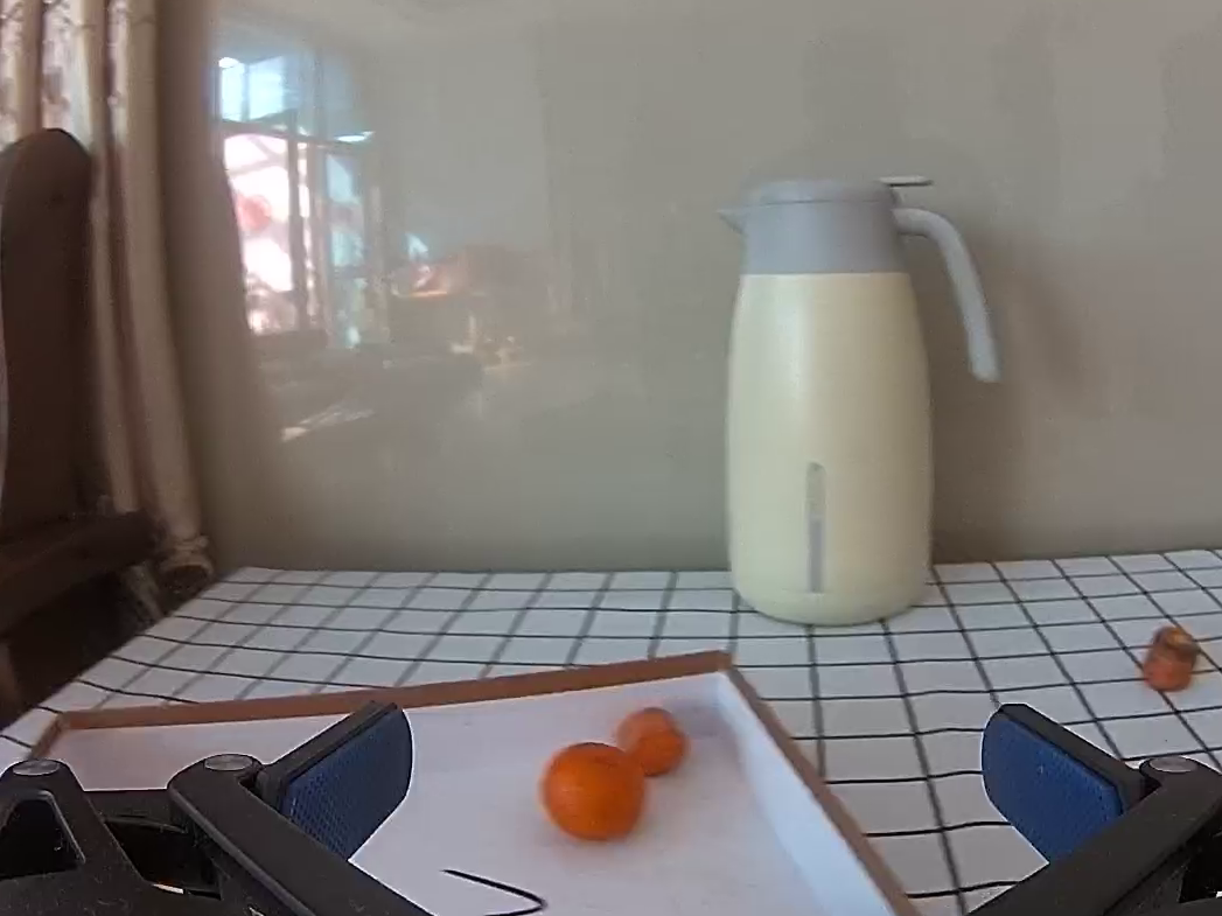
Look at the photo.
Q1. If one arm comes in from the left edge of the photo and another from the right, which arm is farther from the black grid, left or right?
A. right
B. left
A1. B.

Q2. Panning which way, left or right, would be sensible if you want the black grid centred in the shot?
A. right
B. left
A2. A.

